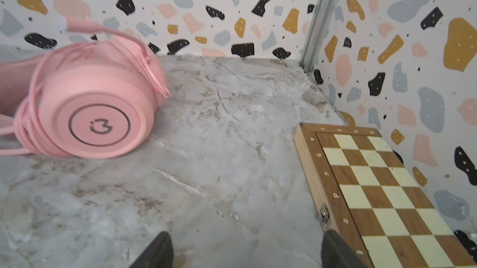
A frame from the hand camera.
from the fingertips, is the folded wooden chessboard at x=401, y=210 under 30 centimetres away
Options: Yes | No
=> Yes
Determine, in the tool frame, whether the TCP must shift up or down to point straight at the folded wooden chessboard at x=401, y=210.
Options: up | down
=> down
